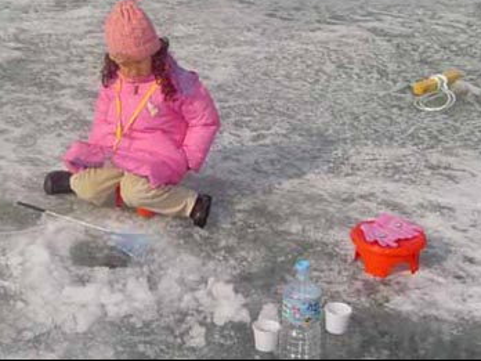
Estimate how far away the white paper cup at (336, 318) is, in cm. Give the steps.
Edges: (337, 301), (337, 335)
Actual size ~ 12.3 cm
Size in pixels = 335 - 301 = 34 px
Focal length ~ 850 px
Depth = focal length * actual size / size in pixels = 850 * 12.3 / 34 = 307.5 cm
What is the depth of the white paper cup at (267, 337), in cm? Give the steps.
Edges: (266, 318), (266, 352)
Actual size ~ 12.1 cm
Size in pixels = 352 - 318 = 34 px
Depth = focal length * actual size / size in pixels = 850 * 12.1 / 34 = 302.5 cm
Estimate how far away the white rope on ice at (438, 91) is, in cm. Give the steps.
Edges: (414, 100), (456, 100)
Actual size ~ 27.5 cm
Size in pixels = 456 - 414 = 42 px
Depth = focal length * actual size / size in pixels = 850 * 27.5 / 42 = 556.5 cm
